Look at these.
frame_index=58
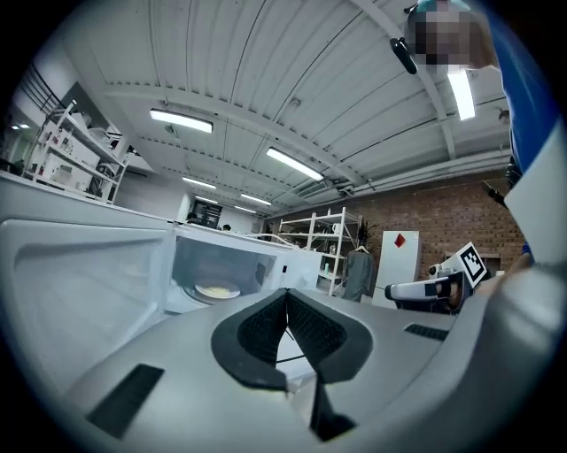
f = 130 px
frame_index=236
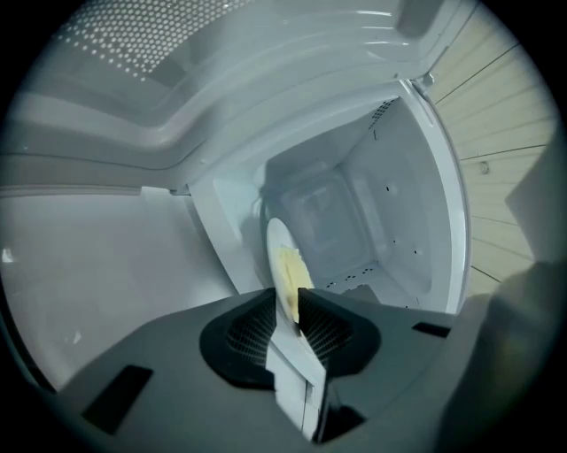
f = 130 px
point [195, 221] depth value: 0.12 m.
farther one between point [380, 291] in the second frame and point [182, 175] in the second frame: Point [380, 291] in the second frame.
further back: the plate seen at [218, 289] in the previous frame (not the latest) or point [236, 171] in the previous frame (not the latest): Point [236, 171] in the previous frame (not the latest).
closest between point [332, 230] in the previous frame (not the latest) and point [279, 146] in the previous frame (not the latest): Point [279, 146] in the previous frame (not the latest).
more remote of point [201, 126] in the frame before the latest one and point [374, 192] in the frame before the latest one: Point [374, 192] in the frame before the latest one.
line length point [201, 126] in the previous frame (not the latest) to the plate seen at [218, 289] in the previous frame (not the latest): 2.38 m.
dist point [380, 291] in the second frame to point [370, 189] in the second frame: 0.21 m.
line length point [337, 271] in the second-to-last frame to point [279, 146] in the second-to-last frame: 2.75 m.
